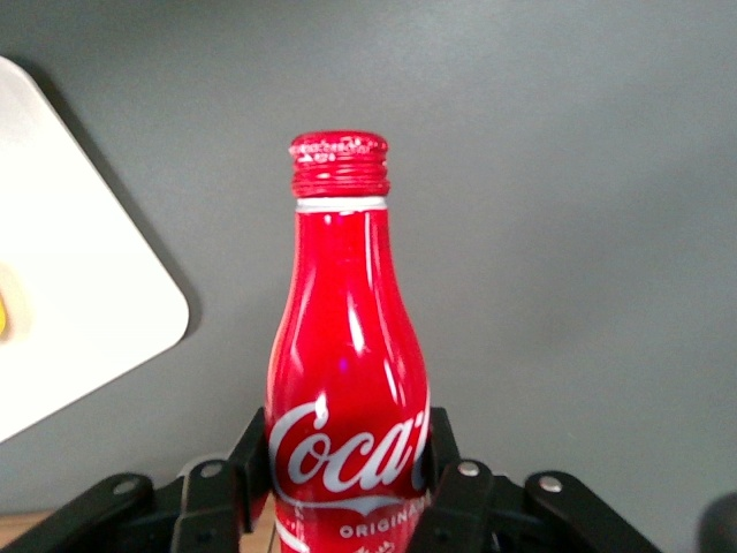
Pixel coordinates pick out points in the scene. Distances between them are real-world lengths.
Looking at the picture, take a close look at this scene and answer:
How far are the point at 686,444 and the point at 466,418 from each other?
0.239 metres

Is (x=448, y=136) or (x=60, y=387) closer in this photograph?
(x=448, y=136)

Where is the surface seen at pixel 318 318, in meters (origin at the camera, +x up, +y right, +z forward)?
(-0.011, -0.015, 0.117)

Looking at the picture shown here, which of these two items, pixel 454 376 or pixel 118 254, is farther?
pixel 454 376

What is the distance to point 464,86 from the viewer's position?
1.200ft

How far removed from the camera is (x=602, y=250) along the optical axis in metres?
0.405

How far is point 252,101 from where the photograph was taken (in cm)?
35.9

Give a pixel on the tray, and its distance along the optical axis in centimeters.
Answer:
(104,312), 38.9 centimeters

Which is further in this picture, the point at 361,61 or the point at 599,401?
the point at 599,401

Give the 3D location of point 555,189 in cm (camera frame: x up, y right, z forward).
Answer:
(7.7, 16.0, 39.0)

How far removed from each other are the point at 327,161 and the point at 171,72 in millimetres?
308

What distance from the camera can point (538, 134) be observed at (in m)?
0.378

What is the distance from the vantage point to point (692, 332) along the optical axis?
430 mm

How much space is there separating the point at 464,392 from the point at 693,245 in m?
0.254

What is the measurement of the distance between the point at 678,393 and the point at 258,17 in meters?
0.522

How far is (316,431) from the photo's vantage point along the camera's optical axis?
4.52 inches

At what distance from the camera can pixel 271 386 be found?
12.4 cm

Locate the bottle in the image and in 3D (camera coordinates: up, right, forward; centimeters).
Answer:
(346, 380), at (-2.7, -0.7, 11.4)

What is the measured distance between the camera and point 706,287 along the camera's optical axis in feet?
1.378
